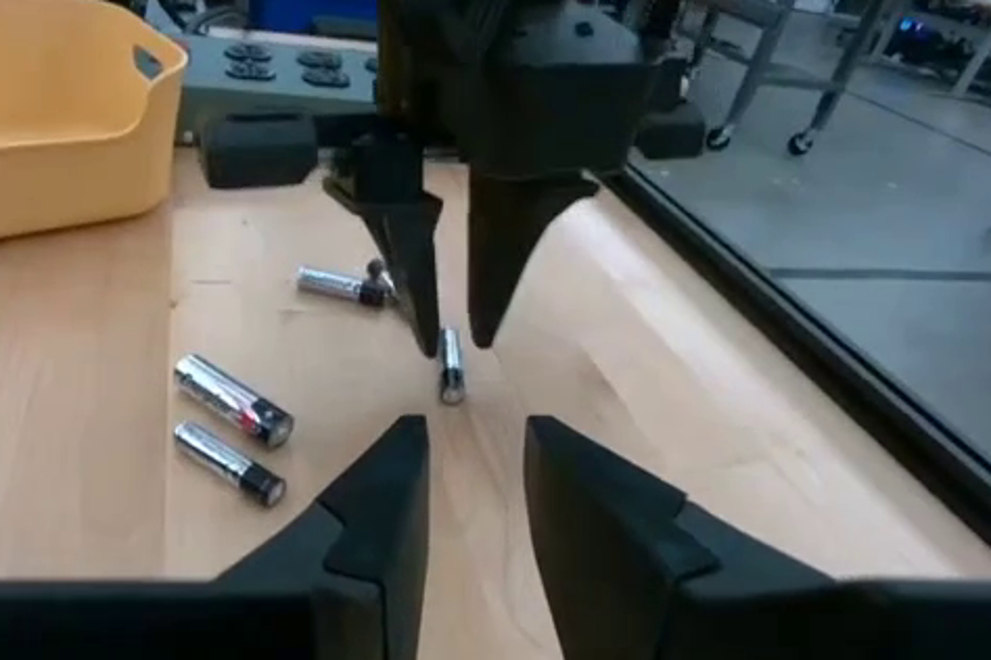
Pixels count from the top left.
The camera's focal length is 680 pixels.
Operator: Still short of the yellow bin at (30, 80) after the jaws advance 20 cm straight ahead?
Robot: yes
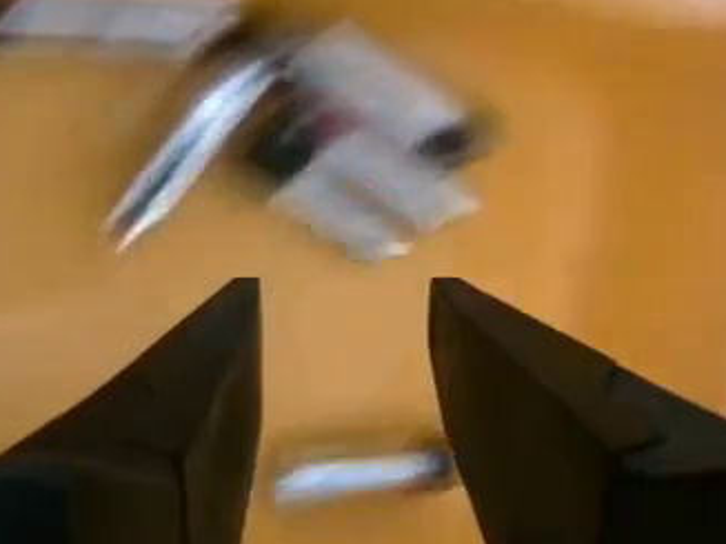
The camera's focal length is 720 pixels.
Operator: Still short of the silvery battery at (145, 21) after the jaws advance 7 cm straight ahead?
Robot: no
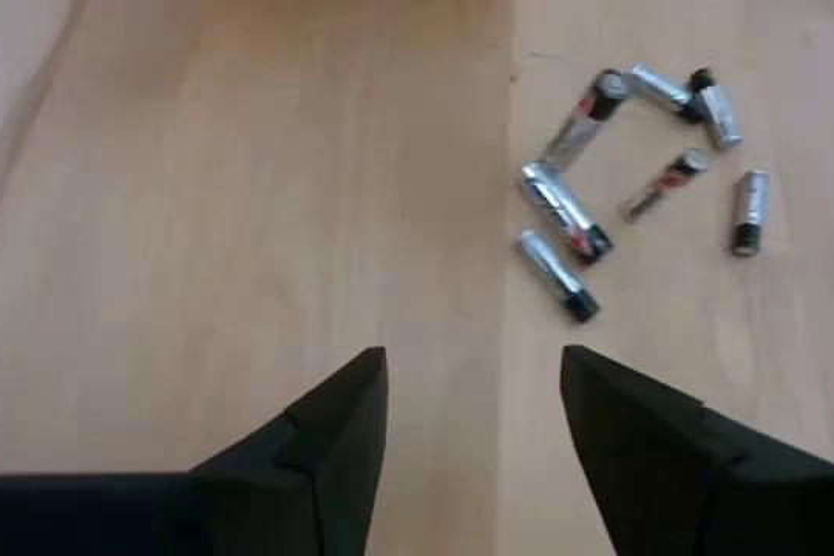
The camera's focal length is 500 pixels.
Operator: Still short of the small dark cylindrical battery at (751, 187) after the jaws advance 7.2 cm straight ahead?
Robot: yes
